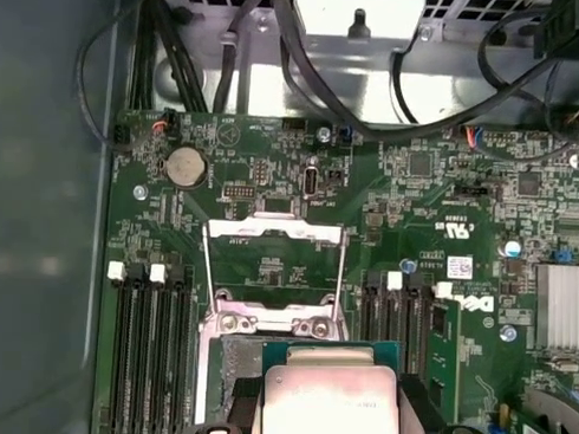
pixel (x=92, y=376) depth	242mm
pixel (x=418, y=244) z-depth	243mm
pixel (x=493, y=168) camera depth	245mm
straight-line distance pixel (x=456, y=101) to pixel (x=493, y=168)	45mm
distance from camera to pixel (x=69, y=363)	220mm
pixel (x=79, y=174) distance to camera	219mm
